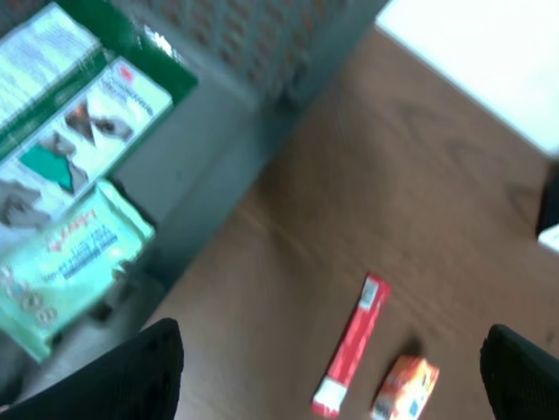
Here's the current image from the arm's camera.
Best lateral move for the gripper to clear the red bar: left.
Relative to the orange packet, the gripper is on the left.
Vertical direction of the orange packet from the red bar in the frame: down
